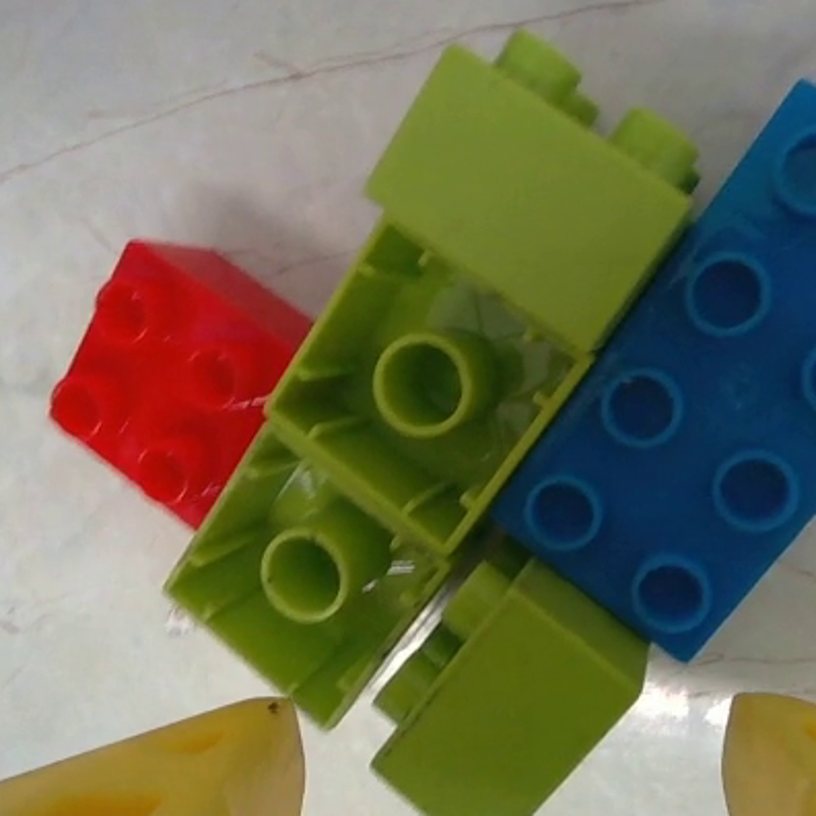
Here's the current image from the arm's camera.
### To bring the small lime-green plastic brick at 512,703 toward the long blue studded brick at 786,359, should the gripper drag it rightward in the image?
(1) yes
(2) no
1

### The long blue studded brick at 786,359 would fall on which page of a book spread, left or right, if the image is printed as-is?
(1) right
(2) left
1

